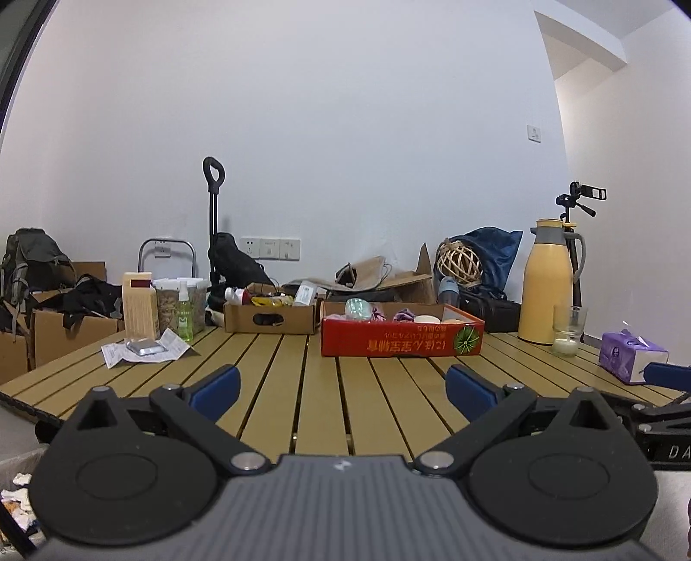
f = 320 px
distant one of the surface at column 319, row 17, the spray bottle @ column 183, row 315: The surface at column 319, row 17
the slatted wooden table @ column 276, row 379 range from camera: 0.5 m
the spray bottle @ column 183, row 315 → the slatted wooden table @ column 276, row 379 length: 0.3 m
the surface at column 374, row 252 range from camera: 1.3 m
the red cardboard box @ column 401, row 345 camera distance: 0.6 m
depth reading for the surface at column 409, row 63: 1.3 m
